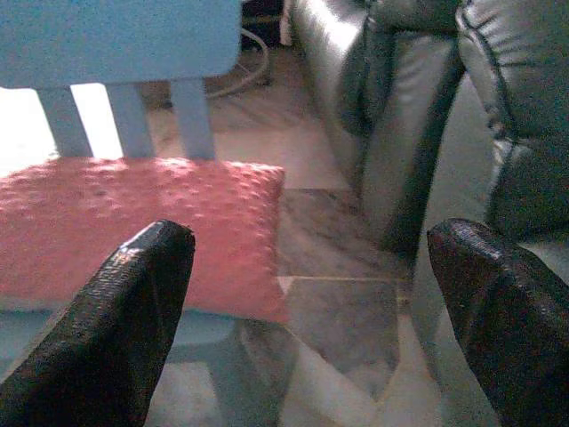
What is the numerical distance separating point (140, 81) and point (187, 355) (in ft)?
1.17

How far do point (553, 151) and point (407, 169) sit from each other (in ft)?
1.10

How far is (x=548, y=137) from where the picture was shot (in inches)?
9.73

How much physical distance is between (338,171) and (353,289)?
0.40 m

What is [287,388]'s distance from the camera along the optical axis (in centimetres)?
65.5

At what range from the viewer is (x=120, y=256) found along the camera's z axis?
0.07 m

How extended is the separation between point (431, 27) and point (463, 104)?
0.390 ft

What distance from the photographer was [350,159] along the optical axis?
0.83 metres

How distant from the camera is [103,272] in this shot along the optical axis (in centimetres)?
6.8

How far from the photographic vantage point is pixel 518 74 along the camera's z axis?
0.26m

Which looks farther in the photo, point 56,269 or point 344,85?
point 344,85

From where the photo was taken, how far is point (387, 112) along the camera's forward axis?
0.63 metres

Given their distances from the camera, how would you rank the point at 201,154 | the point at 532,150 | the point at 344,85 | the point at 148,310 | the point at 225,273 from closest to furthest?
the point at 148,310 < the point at 532,150 < the point at 225,273 < the point at 201,154 < the point at 344,85

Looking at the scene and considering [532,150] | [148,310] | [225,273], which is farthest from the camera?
[225,273]

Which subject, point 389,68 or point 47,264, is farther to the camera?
point 389,68

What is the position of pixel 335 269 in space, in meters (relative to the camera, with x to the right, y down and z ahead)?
(0.113, 0.130, 0.827)

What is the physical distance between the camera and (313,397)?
64.1cm

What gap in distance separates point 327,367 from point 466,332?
0.65 meters

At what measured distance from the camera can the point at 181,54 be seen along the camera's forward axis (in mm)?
476

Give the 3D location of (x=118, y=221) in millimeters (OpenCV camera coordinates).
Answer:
(-191, 12, 417)

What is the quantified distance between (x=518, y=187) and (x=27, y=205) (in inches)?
20.19

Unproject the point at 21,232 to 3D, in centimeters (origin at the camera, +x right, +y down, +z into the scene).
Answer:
(-30.1, 2.4, 41.5)

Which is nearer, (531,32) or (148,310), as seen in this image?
(148,310)
